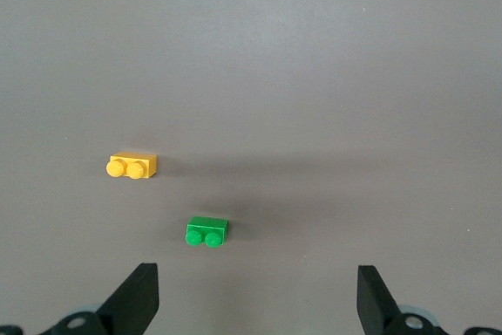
1. In this picture, how far from the camera is the yellow block? Round it.
53 centimeters.
2. Length of the green brick (longest side)? Round it.
It's about 6 centimeters long.
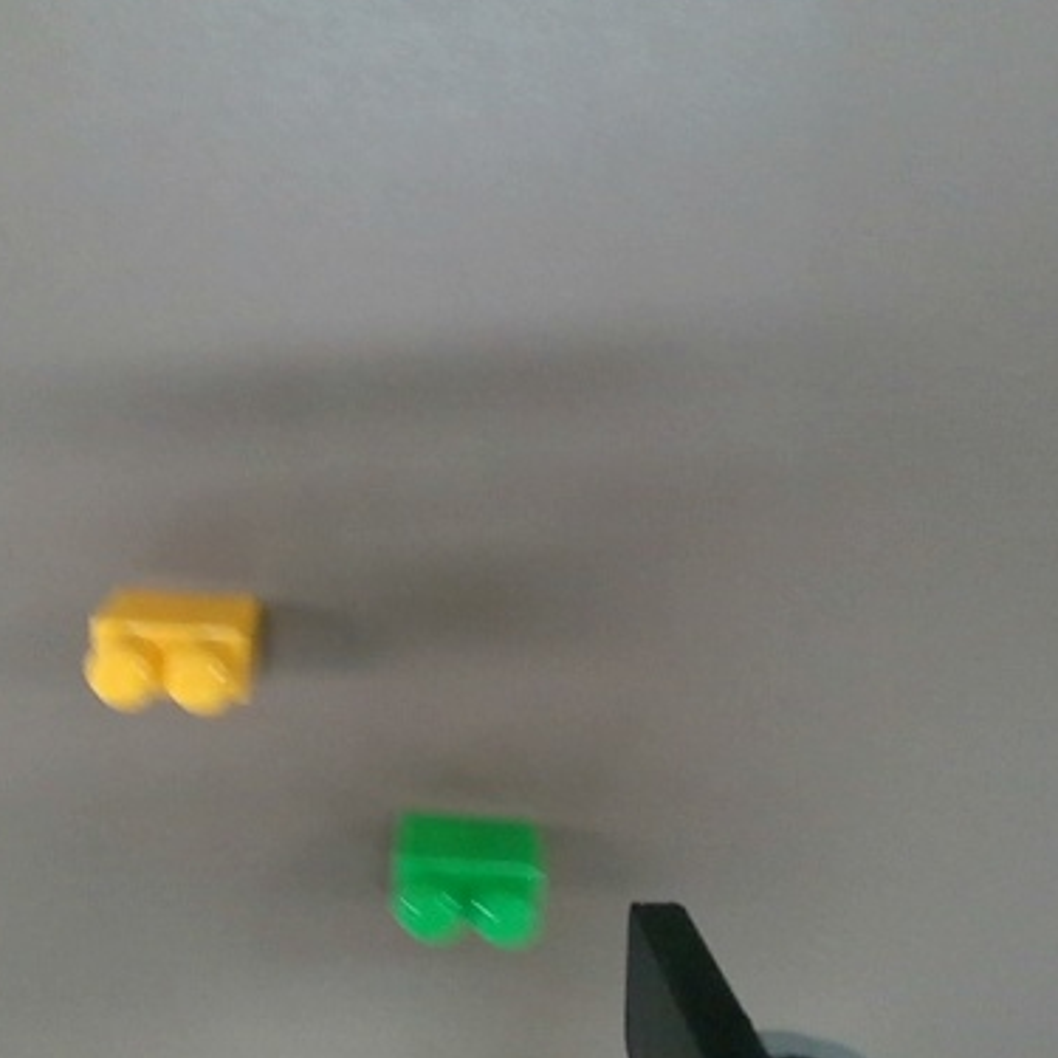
3. In this picture, how far from the camera is the yellow block? Round it.
44 centimeters.
4. Length of the green two-stud brick (longest side)? Round it.
It's about 7 centimeters long.
